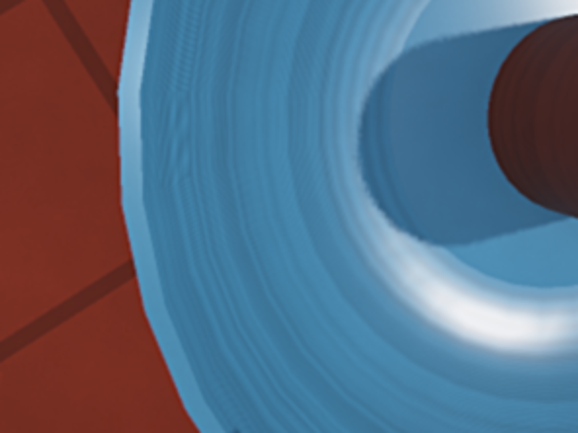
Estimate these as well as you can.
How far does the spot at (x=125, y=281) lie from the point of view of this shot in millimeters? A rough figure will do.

174 mm or so.

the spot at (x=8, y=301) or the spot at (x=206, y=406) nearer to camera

The spot at (x=206, y=406) is the nearer one.

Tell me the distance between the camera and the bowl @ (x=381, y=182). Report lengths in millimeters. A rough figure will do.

It's roughly 177 mm from the lens.

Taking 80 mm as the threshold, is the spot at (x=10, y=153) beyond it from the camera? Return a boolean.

true

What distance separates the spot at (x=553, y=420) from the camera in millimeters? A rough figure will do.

That's 185 mm.

